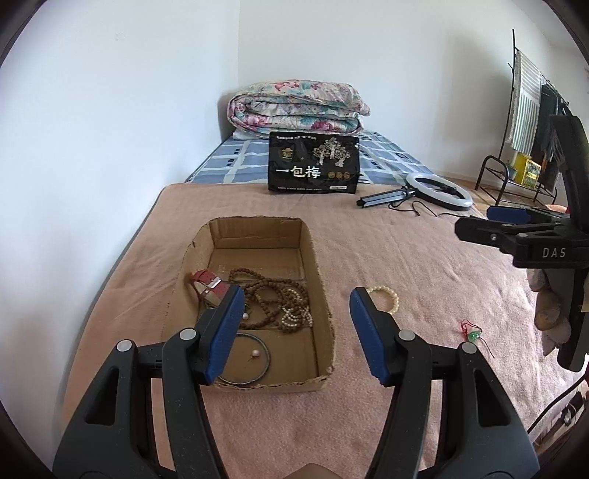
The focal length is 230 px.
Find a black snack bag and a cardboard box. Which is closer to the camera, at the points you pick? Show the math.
Black snack bag: pixel (303, 162), depth ≈ 54.3 cm
Cardboard box: pixel (272, 247), depth ≈ 39.4 cm
Depths: 39.4 < 54.3
Closer to the camera: cardboard box
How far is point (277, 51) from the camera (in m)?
1.17
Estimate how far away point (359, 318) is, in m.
0.10
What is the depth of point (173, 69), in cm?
48.2
